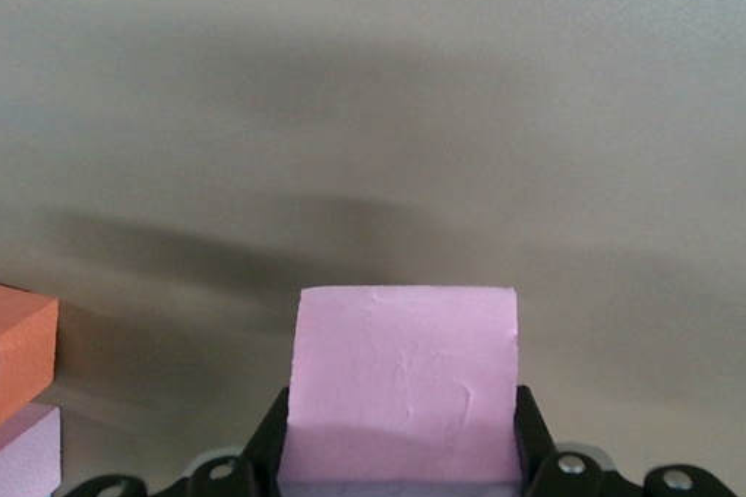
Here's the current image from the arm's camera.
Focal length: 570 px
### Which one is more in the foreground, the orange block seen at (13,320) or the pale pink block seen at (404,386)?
The pale pink block

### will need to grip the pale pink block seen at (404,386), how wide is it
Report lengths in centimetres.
5.4 cm

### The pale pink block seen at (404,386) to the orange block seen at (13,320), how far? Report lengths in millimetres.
277 mm

